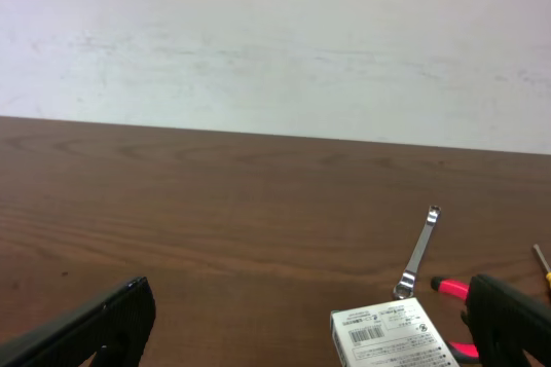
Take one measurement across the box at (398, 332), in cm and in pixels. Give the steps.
Physical span ≈ 8.0 cm
Edges: (332, 332), (437, 332)
Span in pixels = 437 − 332 = 105 px
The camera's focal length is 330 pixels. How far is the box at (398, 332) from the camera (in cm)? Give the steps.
Distance from the camera = focal length × physical span ÷ span in pixels = 330 × 8.0 ÷ 105 = 25.1 cm
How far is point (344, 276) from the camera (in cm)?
33.1
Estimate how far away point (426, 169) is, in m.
0.533
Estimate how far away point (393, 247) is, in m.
0.371
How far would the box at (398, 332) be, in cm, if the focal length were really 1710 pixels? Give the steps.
Distance from the camera = focal length × physical span ÷ span in pixels = 1710 × 8.0 ÷ 105 = 130.3 cm
